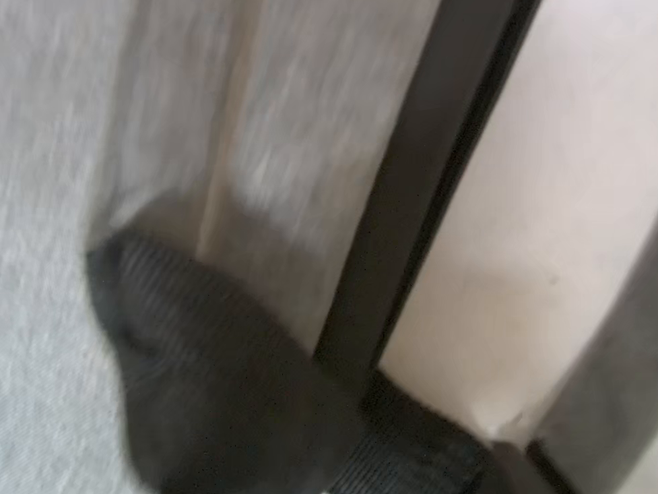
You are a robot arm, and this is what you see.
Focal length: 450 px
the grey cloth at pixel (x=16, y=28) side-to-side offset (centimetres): left 7.0
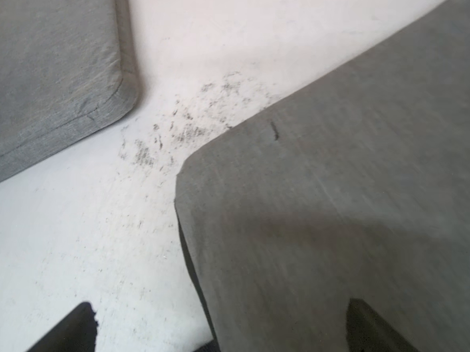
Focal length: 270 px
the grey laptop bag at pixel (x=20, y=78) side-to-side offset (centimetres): left 21.7
